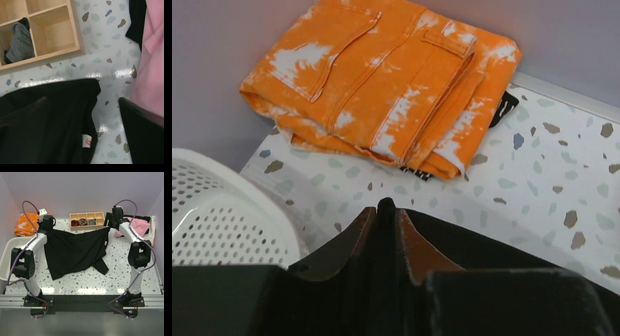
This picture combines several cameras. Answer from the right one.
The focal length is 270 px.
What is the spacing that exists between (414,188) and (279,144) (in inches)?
7.58

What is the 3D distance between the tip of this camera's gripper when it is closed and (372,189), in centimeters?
18.1

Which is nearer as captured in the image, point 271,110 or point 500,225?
point 500,225

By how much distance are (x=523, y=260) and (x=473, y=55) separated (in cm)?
23.8

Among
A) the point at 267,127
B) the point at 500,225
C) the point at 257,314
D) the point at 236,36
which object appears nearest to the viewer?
the point at 257,314

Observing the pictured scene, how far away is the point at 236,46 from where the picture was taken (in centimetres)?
32.8

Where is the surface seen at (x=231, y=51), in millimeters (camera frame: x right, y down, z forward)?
(-205, -144, 326)

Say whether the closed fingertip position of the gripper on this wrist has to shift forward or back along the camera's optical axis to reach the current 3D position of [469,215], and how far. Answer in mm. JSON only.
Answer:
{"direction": "forward", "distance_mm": 155}

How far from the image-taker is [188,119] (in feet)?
1.05

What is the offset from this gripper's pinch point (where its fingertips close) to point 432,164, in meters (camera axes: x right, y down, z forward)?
(0.043, -0.031, 0.156)

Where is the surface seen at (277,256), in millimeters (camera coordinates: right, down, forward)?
(-140, 98, 309)

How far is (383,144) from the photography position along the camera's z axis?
29.4cm

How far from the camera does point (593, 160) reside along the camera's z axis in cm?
30.7

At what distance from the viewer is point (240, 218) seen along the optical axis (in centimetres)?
33.0

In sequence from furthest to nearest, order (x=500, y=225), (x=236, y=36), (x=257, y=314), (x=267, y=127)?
1. (x=267, y=127)
2. (x=236, y=36)
3. (x=500, y=225)
4. (x=257, y=314)

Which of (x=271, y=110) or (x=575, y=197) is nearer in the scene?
(x=575, y=197)

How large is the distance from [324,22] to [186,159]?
232mm

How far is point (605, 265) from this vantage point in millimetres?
271

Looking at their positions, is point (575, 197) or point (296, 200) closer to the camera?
point (575, 197)

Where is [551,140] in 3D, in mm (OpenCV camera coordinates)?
(179, -35, 320)

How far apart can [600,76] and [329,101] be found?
1.059 ft

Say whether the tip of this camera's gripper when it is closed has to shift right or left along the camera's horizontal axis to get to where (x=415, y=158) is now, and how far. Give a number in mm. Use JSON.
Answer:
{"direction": "right", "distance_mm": 24}

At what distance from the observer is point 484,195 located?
0.31 metres

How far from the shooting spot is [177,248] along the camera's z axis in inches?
12.90

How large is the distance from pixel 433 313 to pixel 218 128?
16.22 inches

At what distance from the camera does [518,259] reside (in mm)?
268

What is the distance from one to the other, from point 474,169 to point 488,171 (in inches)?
0.66
